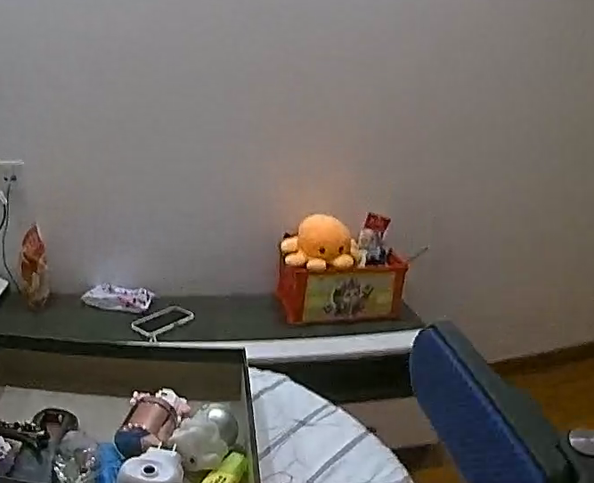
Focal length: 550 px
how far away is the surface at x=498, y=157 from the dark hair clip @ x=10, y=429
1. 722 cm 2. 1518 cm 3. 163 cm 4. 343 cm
3
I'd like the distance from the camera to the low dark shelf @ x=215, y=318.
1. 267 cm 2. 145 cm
2
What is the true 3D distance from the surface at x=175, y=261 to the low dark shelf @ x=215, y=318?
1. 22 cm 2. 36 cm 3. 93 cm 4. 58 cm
1
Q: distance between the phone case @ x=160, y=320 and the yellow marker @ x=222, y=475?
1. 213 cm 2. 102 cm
2
